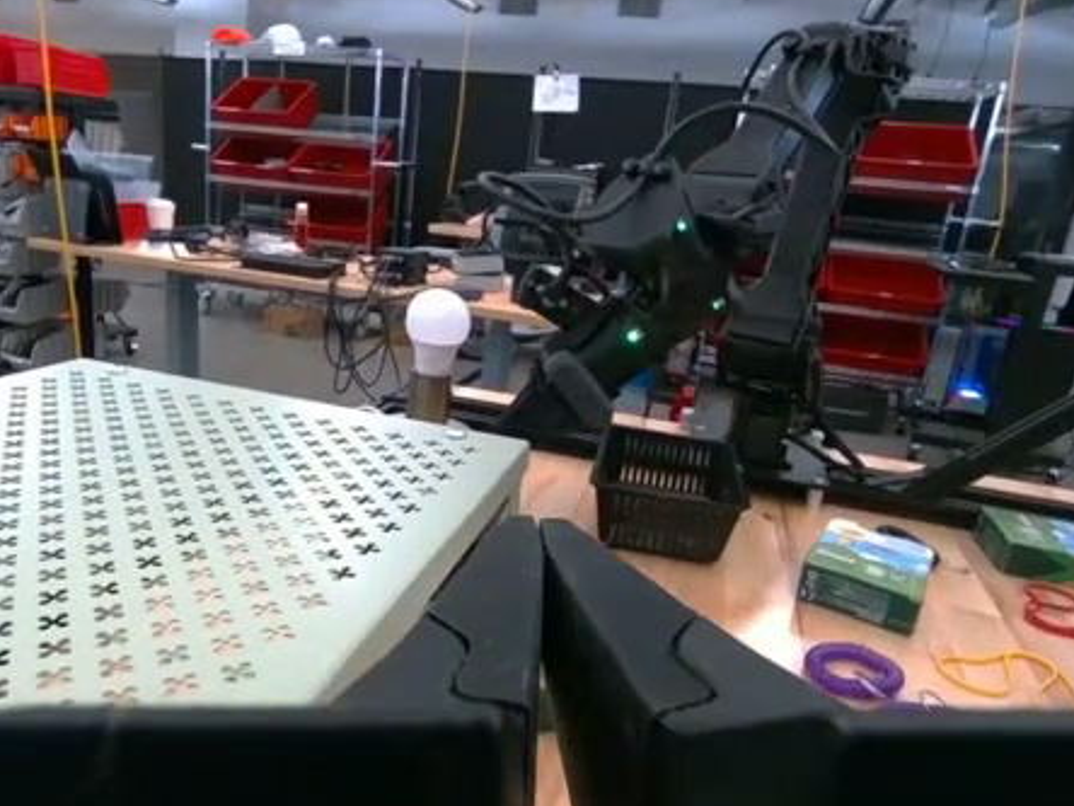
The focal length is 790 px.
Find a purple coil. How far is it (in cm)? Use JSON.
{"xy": [879, 683], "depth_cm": 44.3}
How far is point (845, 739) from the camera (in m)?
0.035
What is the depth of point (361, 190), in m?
4.508
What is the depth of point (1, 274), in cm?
263.6
